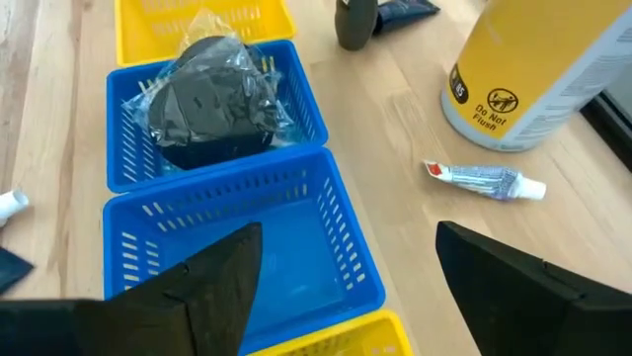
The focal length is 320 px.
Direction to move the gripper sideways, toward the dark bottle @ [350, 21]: right.
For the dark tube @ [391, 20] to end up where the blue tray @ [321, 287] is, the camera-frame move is 0.081 m left, 0.259 m down and 0.121 m back.
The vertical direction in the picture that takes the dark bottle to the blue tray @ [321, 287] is down.
